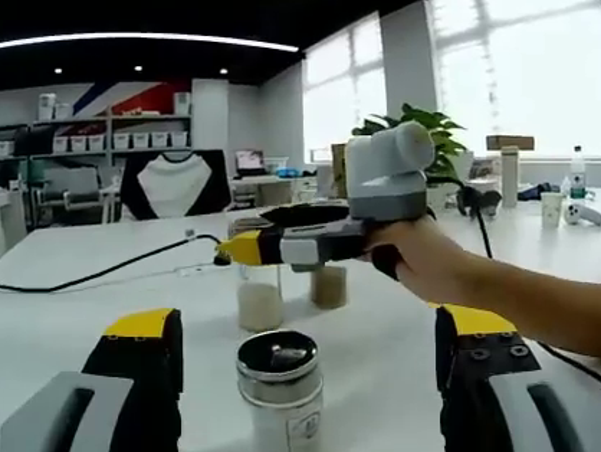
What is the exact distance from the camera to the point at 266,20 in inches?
133.91

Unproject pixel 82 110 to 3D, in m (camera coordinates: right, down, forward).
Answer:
(-3.759, -1.780, 3.878)

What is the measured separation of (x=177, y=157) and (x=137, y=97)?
4.343m

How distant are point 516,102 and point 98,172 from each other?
5.458m

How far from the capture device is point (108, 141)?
12.907 feet

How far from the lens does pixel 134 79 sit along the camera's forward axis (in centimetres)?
426.1

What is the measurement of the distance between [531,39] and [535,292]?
2.502m

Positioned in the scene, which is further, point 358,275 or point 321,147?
point 321,147

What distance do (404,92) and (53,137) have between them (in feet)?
16.726

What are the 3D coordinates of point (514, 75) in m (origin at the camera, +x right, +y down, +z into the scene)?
(1.683, -1.104, 1.704)

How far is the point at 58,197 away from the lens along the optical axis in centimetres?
344.3

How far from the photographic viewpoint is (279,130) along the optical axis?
4.935 meters

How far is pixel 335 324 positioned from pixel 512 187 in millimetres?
935

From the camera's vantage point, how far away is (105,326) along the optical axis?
30.0 cm

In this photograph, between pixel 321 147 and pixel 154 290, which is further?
pixel 321 147

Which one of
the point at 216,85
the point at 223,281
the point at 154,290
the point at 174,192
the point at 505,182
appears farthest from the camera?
the point at 216,85

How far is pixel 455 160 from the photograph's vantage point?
1.262 metres

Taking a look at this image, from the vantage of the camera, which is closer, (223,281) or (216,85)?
(223,281)

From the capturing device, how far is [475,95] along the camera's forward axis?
6.756ft

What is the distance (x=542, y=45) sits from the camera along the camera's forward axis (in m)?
1.399

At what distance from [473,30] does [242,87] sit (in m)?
4.223

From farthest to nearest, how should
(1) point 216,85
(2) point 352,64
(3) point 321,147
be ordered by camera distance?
(1) point 216,85
(3) point 321,147
(2) point 352,64

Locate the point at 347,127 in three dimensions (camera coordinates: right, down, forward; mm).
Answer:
(577, -1205, 3545)
